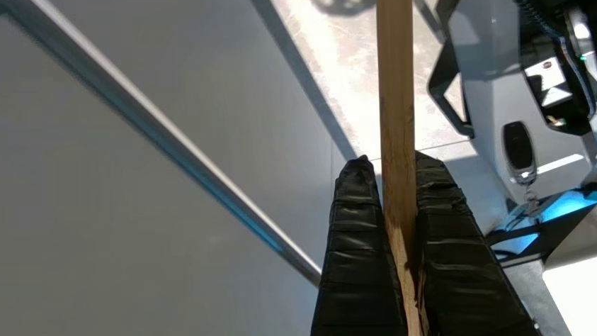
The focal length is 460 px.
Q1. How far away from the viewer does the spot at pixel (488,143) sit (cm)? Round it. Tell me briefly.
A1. It's about 73 cm away.

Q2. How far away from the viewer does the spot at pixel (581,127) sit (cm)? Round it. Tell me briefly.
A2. It's about 70 cm away.

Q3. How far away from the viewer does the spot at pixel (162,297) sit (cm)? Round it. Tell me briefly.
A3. It's about 40 cm away.

